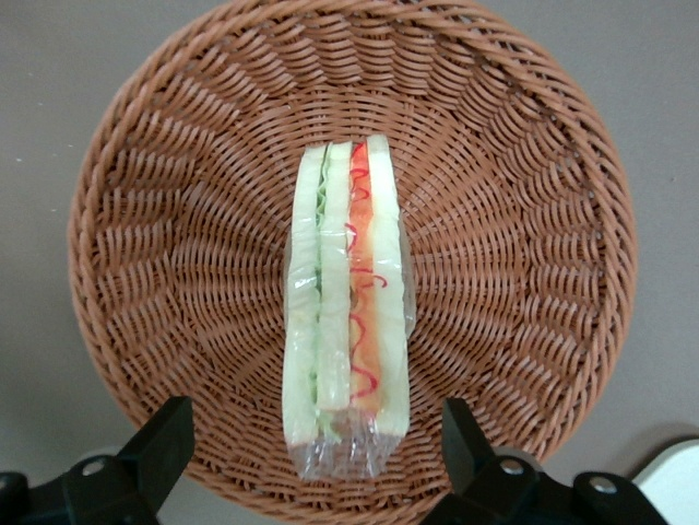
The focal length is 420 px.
Input: How far away does the spot at (118, 461) sit from the point where this was shot?
A) 0.056 m
B) 0.109 m
Output: B) 0.109 m
Input: closer to camera: the spot at (682, 400) or the spot at (499, 153)?
A) the spot at (499, 153)
B) the spot at (682, 400)
Output: A) the spot at (499, 153)
Input: What is the distance between the spot at (477, 359) and the spot at (499, 153), measured point to point?
A) 0.065 m
B) 0.125 m
Output: B) 0.125 m
